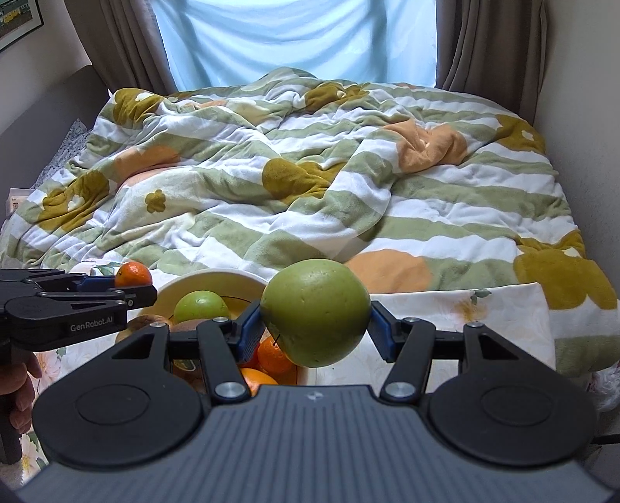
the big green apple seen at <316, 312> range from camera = 11.2 cm.
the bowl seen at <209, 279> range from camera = 27.0 cm.
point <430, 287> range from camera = 40.6 cm.
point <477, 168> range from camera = 60.7 cm.
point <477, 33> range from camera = 73.2 cm.
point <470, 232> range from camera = 48.3 cm.
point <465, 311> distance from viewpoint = 24.3 cm.
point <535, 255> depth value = 38.5 cm.
